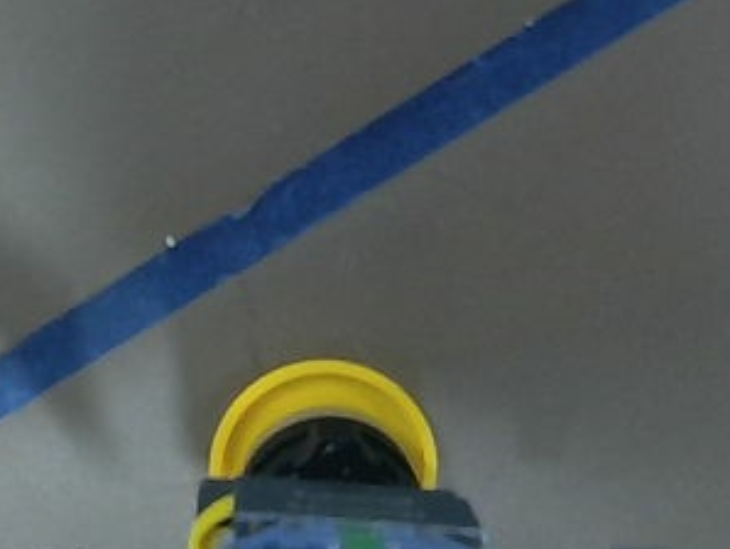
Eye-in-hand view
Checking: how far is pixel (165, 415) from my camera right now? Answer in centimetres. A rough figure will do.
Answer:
Somewhere near 20 centimetres.
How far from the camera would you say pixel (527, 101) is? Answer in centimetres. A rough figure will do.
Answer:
19 centimetres, roughly.
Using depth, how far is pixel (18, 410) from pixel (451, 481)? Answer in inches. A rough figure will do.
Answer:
About 3 inches, straight-line.
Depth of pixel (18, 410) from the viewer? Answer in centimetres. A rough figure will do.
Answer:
19 centimetres from the camera.
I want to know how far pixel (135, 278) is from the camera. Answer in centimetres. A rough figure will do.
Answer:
The camera is 19 centimetres from pixel (135, 278).
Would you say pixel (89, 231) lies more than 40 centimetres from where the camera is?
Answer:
Nope.
